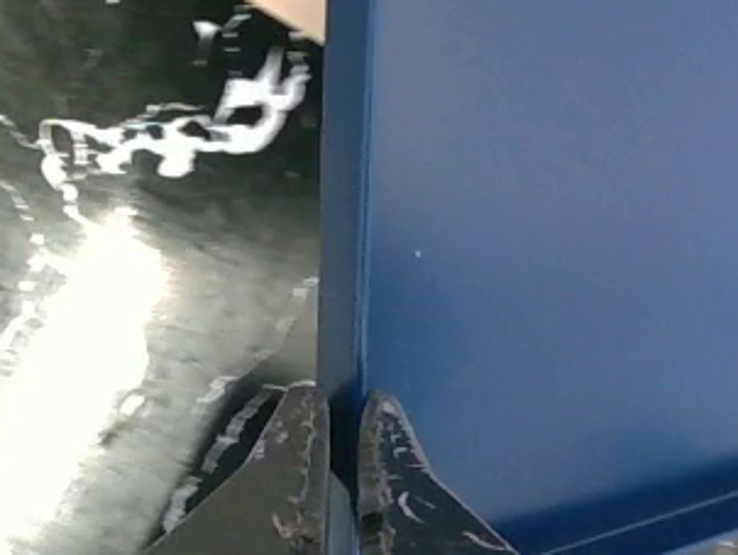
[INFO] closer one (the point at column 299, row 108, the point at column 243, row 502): point at column 243, row 502
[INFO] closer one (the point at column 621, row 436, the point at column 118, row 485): point at column 621, row 436
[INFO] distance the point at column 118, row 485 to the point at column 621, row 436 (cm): 13.8
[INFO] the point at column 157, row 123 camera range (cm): 22.8
